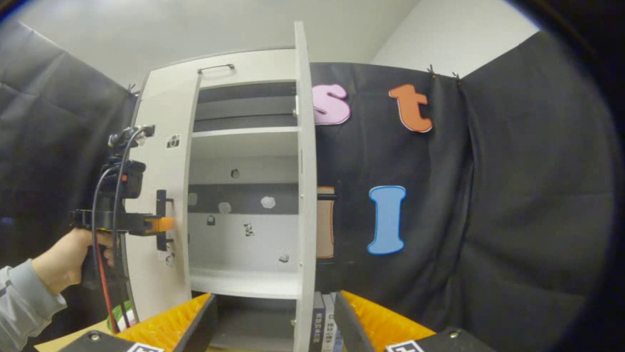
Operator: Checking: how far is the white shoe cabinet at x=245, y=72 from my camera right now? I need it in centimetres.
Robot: 57.7
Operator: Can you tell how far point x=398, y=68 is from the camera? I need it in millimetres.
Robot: 998
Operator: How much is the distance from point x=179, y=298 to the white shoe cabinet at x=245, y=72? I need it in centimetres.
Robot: 69.0
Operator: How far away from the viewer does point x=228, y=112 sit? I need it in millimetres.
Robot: 769
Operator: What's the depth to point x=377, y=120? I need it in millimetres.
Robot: 934
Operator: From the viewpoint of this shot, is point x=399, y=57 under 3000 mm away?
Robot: yes
